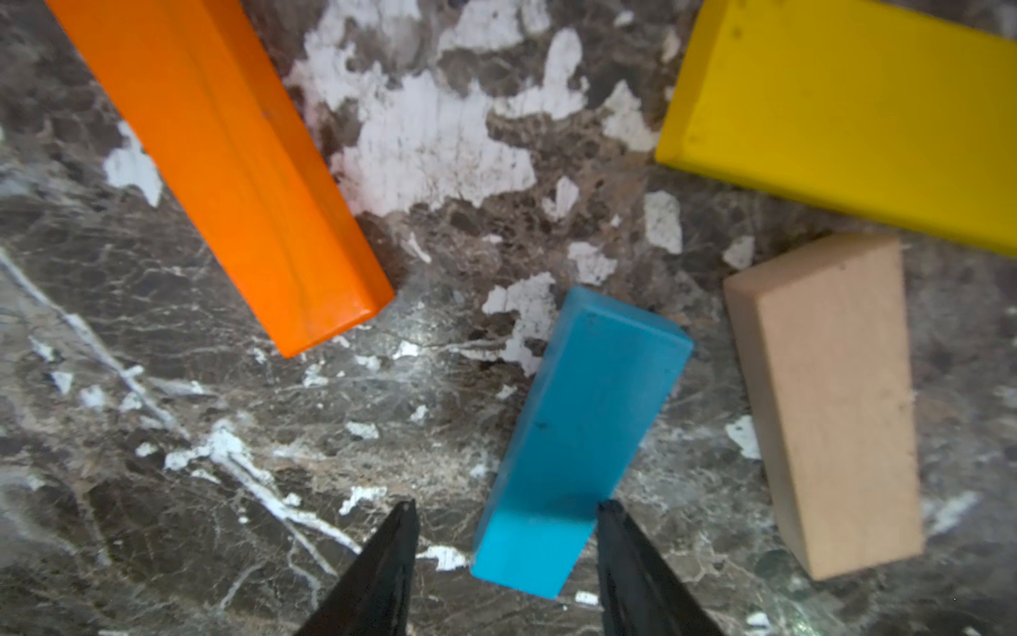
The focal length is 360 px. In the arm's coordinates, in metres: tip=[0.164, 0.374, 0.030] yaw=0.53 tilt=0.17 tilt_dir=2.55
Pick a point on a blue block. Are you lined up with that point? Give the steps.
Blue block: at (616, 354)
Going straight down, the gripper lands at: (508, 512)
Error right in the picture ≈ 0.025 m
Error up in the picture ≈ 0.046 m
Picture right, in the arm's axes = (cos(yaw), sin(yaw)) = (cos(0.53), sin(0.53)) = (0.863, 0.506)
Picture up, in the arm's axes = (-sin(yaw), cos(yaw)) = (-0.506, 0.863)
Move = error right * picture right + error up * picture up = 0.025 * (0.863, 0.506) + 0.046 * (-0.506, 0.863) = (-0.002, 0.052) m
New position = tip + move = (0.164, 0.374) + (-0.002, 0.052) = (0.162, 0.426) m
Length of the move = sqrt((-0.002)^2 + 0.052^2) = 0.052 m
Lined up (within 0.02 m)? 0.052 >= 0.02, so no
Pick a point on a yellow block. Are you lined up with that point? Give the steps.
Yellow block: at (842, 104)
Going straight down, the gripper lands at: (508, 512)
Error right in the picture ≈ 0.063 m
Error up in the picture ≈ 0.093 m
Picture right, in the arm's axes = (cos(yaw), sin(yaw)) = (cos(0.53), sin(0.53)) = (0.863, 0.506)
Picture up, in the arm's axes = (-sin(yaw), cos(yaw)) = (-0.506, 0.863)
Move = error right * picture right + error up * picture up = 0.063 * (0.863, 0.506) + 0.093 * (-0.506, 0.863) = (0.007, 0.112) m
New position = tip + move = (0.164, 0.374) + (0.007, 0.112) = (0.171, 0.486) m
Length of the move = sqrt(0.007^2 + 0.112^2) = 0.112 m
Lined up (within 0.02 m)? 0.112 >= 0.02, so no
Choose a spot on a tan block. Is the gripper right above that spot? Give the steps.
Tan block: at (813, 306)
Going straight down, the gripper lands at: (508, 512)
Error right in the picture ≈ 0.068 m
Error up in the picture ≈ 0.055 m
Picture right, in the arm's axes = (cos(yaw), sin(yaw)) = (cos(0.53), sin(0.53)) = (0.863, 0.506)
Picture up, in the arm's axes = (-sin(yaw), cos(yaw)) = (-0.506, 0.863)
Move = error right * picture right + error up * picture up = 0.068 * (0.863, 0.506) + 0.055 * (-0.506, 0.863) = (0.031, 0.082) m
New position = tip + move = (0.164, 0.374) + (0.031, 0.082) = (0.195, 0.456) m
Length of the move = sqrt(0.031^2 + 0.082^2) = 0.088 m
Lined up (within 0.02 m)? 0.088 >= 0.02, so no
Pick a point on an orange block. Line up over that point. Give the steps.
Orange block: at (175, 56)
Going straight down, the gripper lands at: (508, 512)
Error right in the picture ≈ -0.067 m
Error up in the picture ≈ 0.102 m
Picture right, in the arm's axes = (cos(yaw), sin(yaw)) = (cos(0.53), sin(0.53)) = (0.863, 0.506)
Picture up, in the arm's axes = (-sin(yaw), cos(yaw)) = (-0.506, 0.863)
Move = error right * picture right + error up * picture up = -0.067 * (0.863, 0.506) + 0.102 * (-0.506, 0.863) = (-0.109, 0.054) m
New position = tip + move = (0.164, 0.374) + (-0.109, 0.054) = (0.055, 0.428) m
Length of the move = sqrt((-0.109)^2 + 0.054^2) = 0.122 m
Already lined up (within 0.02 m)? 0.122 >= 0.02, so no
